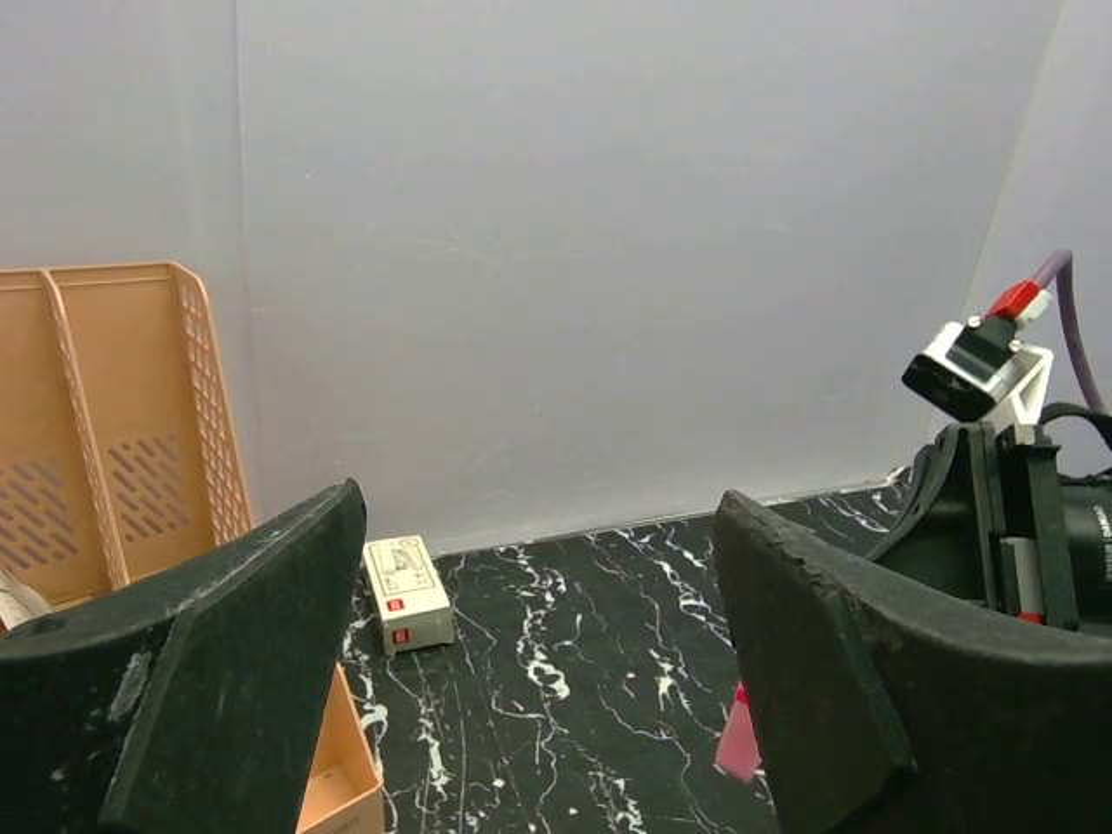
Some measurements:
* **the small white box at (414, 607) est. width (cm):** 5.4
